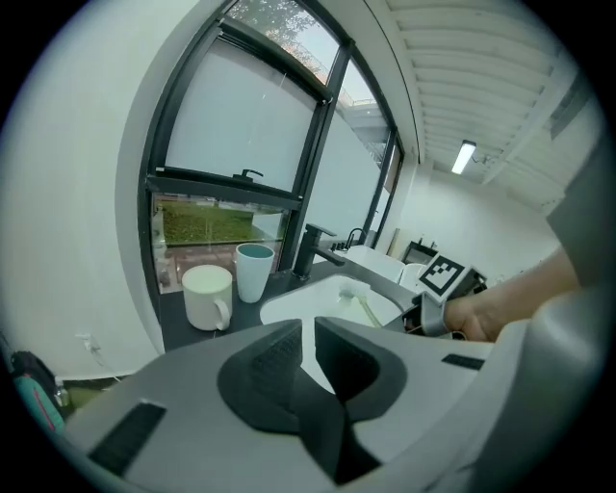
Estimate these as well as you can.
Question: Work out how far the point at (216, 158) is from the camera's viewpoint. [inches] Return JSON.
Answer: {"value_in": 25.6}

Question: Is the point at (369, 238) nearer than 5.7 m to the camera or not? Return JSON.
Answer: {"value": true}

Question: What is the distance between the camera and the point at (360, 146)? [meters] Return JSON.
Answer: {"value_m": 1.613}

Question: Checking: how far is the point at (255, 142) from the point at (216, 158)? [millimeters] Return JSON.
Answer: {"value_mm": 269}

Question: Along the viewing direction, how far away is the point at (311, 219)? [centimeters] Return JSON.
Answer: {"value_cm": 144.2}

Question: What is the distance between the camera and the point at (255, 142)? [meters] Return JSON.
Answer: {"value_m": 0.771}

